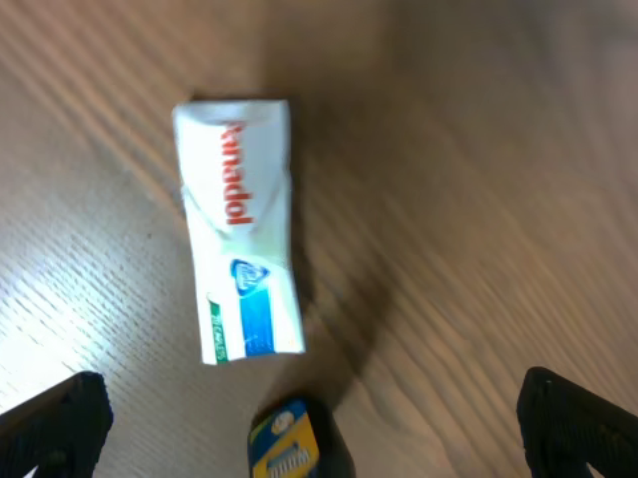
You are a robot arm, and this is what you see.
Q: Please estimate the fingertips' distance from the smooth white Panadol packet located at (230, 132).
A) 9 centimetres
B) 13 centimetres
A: B
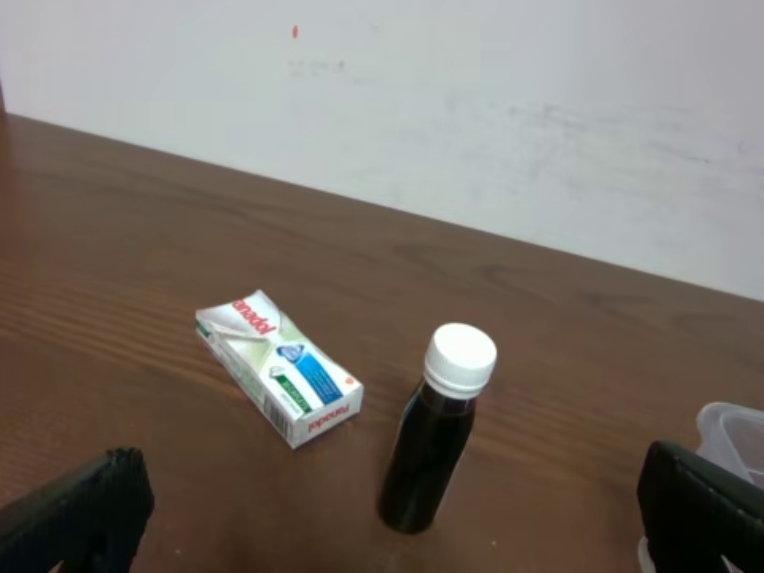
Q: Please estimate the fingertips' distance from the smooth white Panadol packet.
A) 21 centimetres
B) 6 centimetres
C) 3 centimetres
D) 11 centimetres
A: A
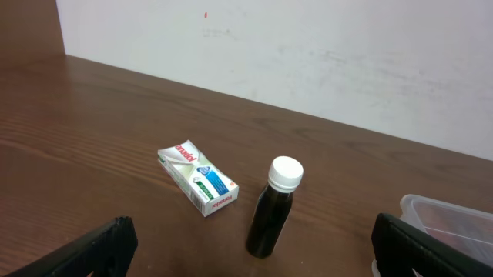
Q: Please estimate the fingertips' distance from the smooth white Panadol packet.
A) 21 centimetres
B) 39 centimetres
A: A
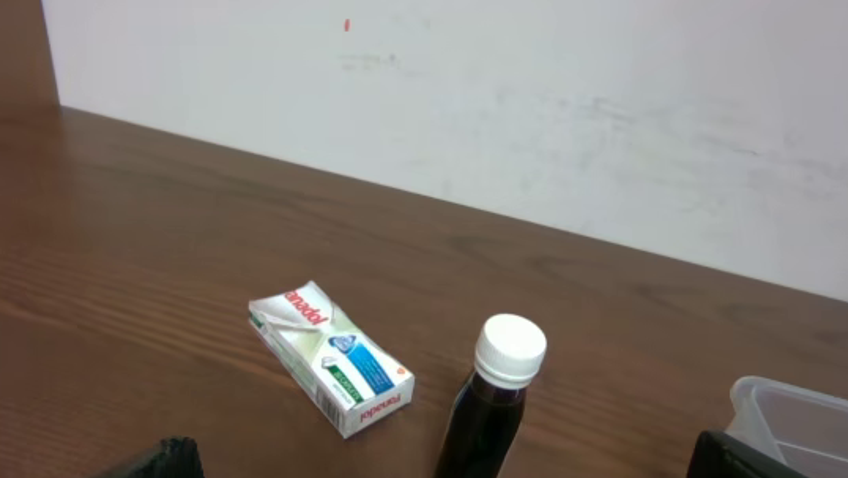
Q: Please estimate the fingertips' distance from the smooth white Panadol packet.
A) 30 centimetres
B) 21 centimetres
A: B
